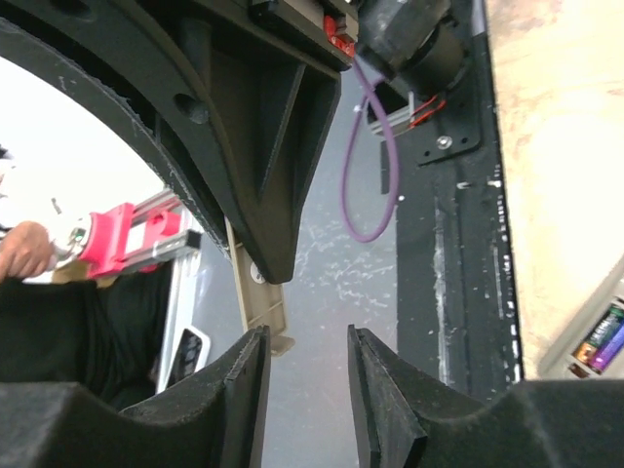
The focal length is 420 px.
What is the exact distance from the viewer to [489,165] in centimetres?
39.0

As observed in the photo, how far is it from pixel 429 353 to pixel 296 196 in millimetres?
276

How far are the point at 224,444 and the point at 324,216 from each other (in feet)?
1.474

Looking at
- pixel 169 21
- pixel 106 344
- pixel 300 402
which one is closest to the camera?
pixel 169 21

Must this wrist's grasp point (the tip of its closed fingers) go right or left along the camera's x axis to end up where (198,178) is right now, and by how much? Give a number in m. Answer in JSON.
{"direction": "left", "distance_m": 0.035}

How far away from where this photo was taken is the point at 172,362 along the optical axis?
2.333 feet

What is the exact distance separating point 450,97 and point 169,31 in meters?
0.383

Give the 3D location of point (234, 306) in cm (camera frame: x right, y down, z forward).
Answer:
(-11.3, 10.6, 61.6)

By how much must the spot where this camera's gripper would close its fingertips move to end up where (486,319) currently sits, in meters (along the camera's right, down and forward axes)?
(0.149, 0.045, 0.210)

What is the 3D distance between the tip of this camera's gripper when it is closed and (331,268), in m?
0.348

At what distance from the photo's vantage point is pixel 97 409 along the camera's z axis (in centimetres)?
4.0

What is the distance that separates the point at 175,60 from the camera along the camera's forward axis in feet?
0.310

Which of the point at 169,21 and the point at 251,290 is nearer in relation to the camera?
the point at 169,21

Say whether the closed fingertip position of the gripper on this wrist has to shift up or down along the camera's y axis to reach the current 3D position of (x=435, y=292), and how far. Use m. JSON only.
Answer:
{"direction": "down", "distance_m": 0.027}

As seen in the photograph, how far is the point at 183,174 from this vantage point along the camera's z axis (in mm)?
131

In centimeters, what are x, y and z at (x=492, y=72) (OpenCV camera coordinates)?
(17.8, -15.9, 41.6)

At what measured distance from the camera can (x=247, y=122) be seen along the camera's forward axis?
0.135m

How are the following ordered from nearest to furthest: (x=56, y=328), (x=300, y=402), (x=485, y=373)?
(x=485, y=373)
(x=300, y=402)
(x=56, y=328)

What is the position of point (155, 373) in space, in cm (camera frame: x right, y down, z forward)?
(-40.1, 35.9, 107.8)

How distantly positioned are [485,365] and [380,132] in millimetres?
274

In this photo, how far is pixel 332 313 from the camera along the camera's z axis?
0.477 m

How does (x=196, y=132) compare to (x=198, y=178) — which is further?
(x=198, y=178)

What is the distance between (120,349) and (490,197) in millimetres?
882

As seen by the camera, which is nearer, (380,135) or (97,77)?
(97,77)

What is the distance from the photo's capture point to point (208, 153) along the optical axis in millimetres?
119

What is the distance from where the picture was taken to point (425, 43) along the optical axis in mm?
380

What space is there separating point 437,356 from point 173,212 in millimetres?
582
